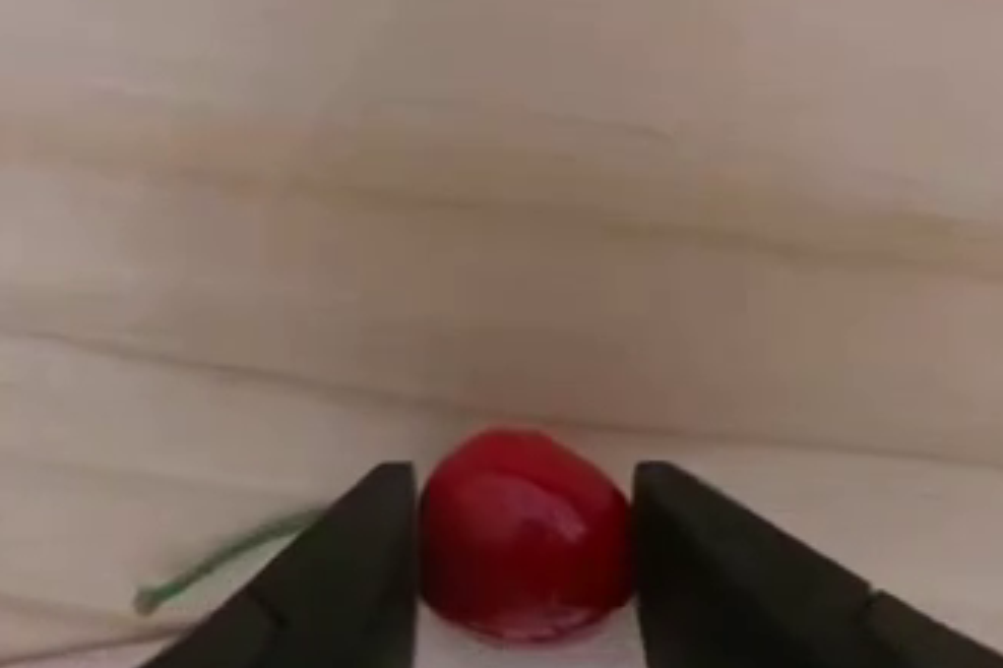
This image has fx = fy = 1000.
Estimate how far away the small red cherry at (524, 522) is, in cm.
10.3
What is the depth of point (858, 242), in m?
0.109
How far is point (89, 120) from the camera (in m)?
0.113
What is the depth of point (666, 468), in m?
0.105
